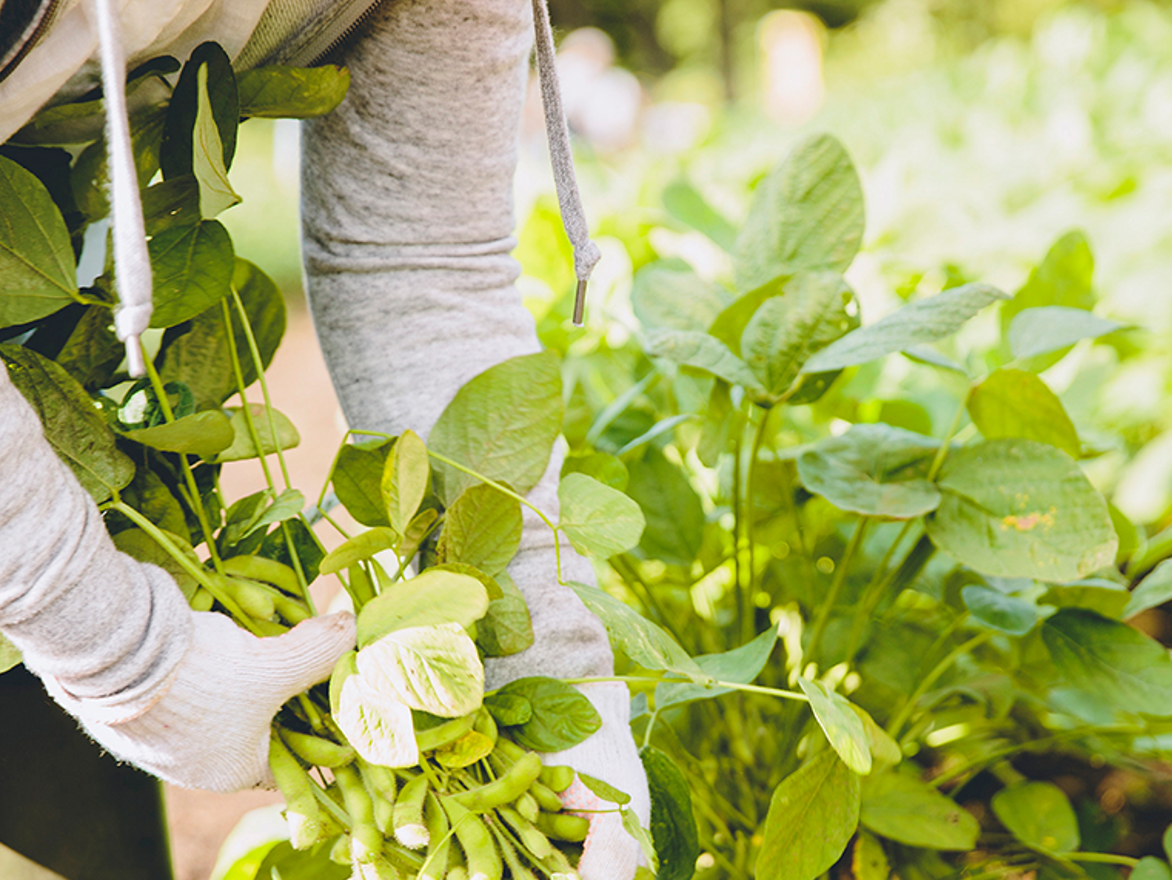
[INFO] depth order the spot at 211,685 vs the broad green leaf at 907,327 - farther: the broad green leaf at 907,327
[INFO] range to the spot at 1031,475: 900 millimeters
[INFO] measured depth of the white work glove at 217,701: 771 millimeters
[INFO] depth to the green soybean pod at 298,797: 800 millimeters
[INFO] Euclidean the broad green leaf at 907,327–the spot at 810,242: 112 millimeters
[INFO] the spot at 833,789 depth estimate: 866 millimeters
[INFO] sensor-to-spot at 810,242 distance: 983 millimeters
